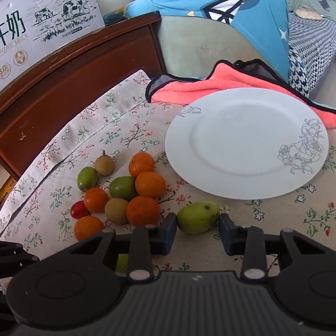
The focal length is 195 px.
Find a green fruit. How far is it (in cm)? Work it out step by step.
Position in the image: (198, 216)
Edge pixels: (196, 202), (202, 233)
Apparent span = sqrt((202 - 196)^2 + (233 - 202)^2) = 32 px
Actual span ≈ 2.7 cm
Depth = focal length * actual span / apparent span = 195 * 2.7 / 32 = 16.5 cm
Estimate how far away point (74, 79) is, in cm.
29.5
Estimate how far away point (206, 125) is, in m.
0.261
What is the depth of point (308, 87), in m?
0.385
